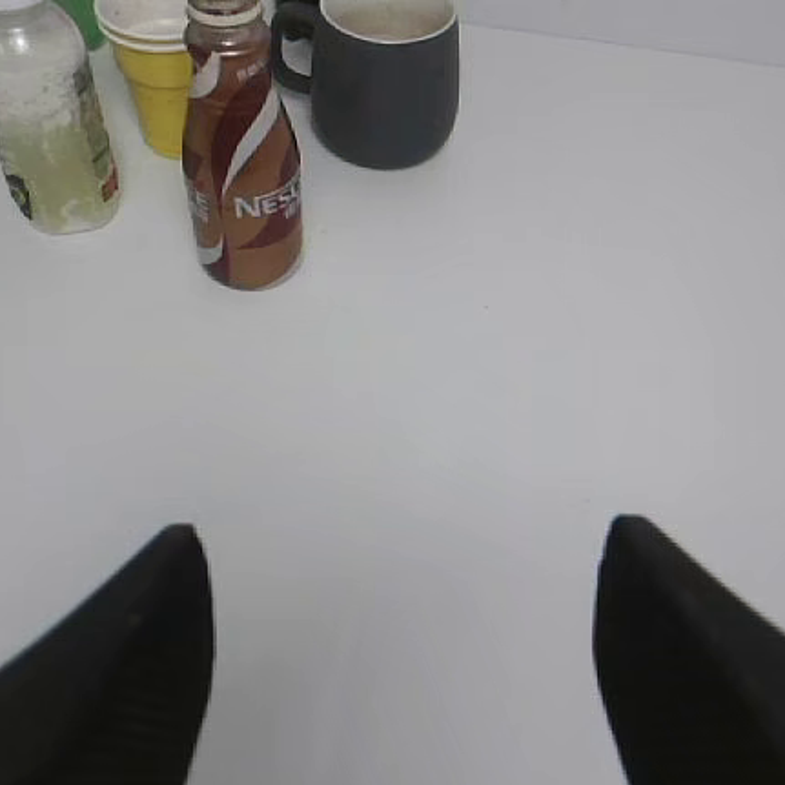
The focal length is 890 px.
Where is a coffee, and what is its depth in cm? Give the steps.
Position in the image: (243, 153)
Edges: (183, 145), (297, 145)
Apparent span = 297 - 183 = 114 px
Actual span ≈ 5.3 cm
Distance = focal length * actual span / apparent span = 890 * 5.3 / 114 = 41.4 cm
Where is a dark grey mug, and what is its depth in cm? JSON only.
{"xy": [376, 75], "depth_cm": 48.9}
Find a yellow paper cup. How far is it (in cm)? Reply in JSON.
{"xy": [157, 62], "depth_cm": 47.9}
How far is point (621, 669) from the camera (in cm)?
11.0
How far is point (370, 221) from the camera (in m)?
0.510
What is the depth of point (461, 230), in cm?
51.0
